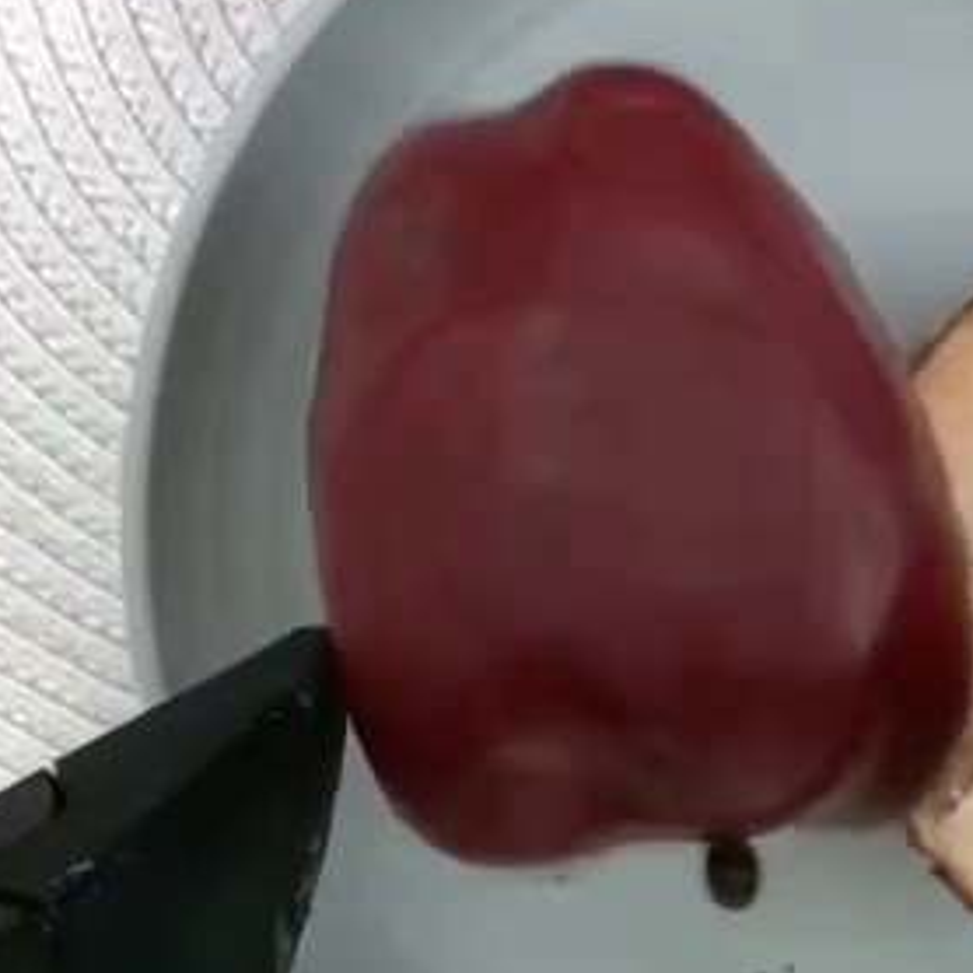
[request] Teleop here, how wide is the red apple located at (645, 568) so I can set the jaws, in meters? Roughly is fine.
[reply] 0.06 m
